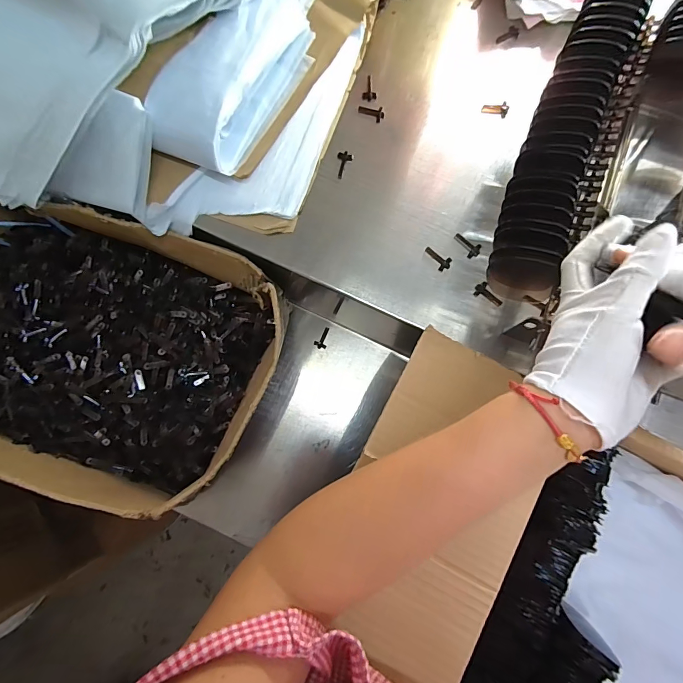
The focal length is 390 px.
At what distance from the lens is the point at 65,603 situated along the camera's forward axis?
45.19 inches

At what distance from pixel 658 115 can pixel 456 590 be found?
1.751 feet

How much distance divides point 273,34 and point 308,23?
5.6 cm

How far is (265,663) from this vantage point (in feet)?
0.68

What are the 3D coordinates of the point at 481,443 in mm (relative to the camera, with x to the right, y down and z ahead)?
(82, 59, 226)

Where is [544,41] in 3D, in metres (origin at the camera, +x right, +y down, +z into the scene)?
(0.237, -0.349, 0.448)

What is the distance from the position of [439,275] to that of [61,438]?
17.13 inches

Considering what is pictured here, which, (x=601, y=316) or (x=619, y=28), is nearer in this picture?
(x=601, y=316)

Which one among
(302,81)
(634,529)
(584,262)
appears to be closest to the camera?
(584,262)

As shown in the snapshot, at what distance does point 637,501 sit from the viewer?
36.3 centimetres

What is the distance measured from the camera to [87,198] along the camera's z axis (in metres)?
0.39

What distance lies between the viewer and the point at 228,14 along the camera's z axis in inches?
14.34

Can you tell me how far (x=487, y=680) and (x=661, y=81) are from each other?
608 mm

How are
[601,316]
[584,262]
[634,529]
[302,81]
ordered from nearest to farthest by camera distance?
[601,316], [584,262], [634,529], [302,81]

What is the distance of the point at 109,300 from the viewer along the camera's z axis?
0.45 m

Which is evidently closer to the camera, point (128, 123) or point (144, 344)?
point (128, 123)

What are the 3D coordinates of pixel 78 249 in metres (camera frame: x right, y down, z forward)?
(-0.321, -0.112, 0.475)

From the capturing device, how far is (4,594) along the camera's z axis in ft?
1.28

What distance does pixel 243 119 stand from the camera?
1.287 ft

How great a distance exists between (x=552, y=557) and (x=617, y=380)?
20.8 centimetres

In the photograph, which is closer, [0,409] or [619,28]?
[619,28]

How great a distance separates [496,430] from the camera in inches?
8.85

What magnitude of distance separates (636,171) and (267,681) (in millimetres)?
623
